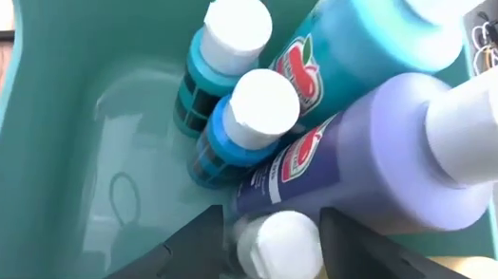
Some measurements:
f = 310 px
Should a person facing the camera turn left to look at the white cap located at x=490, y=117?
yes

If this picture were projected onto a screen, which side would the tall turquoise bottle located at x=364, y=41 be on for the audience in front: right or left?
right

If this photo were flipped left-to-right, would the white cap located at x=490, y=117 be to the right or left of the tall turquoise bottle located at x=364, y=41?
left

